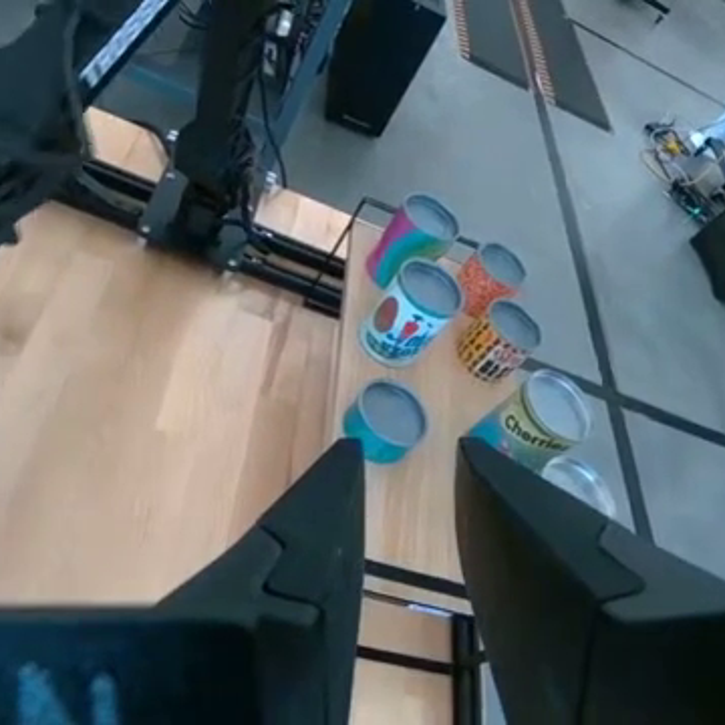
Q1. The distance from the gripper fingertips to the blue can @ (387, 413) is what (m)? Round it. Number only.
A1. 0.43

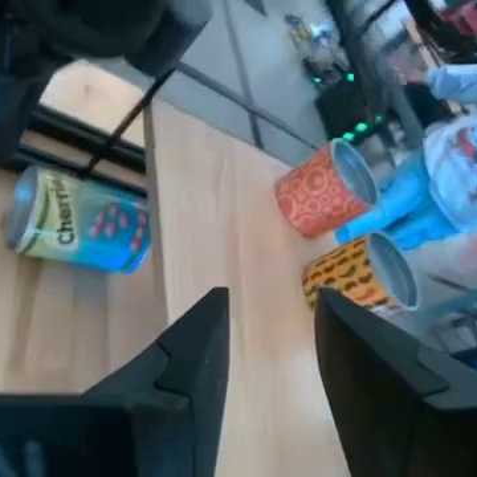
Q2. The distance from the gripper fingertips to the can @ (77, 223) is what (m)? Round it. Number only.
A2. 0.25

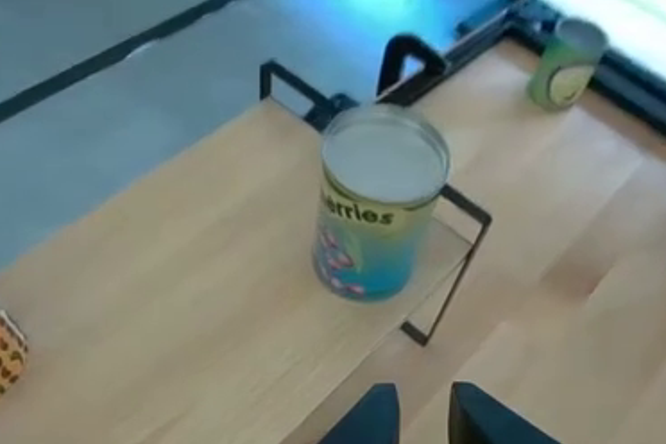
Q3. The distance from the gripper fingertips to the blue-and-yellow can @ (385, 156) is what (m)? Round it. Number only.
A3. 0.22

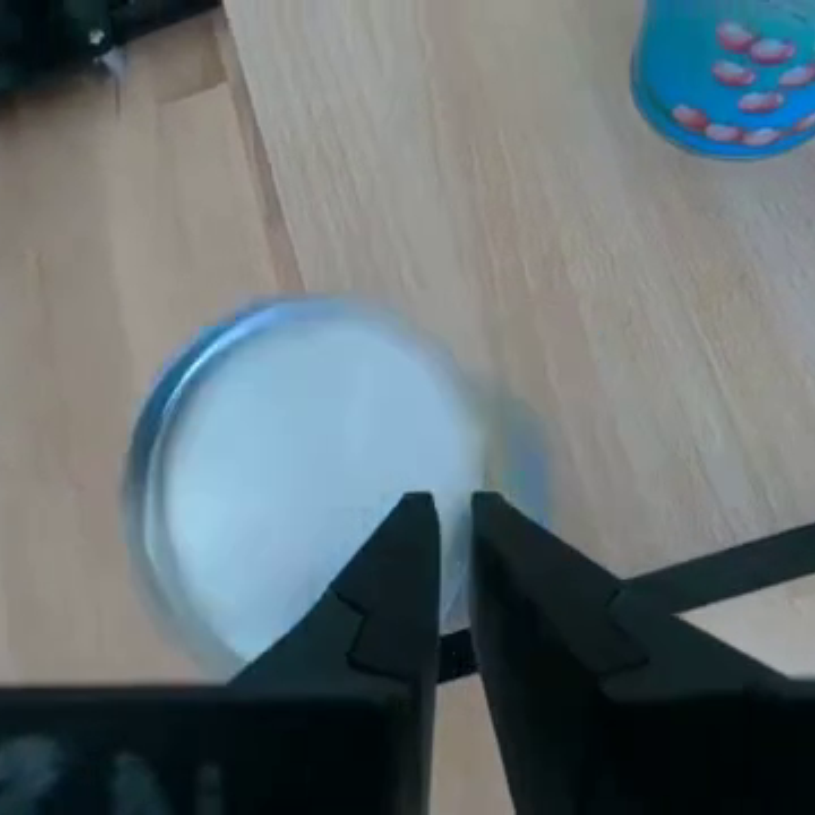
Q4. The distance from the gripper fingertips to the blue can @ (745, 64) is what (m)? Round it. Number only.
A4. 0.16

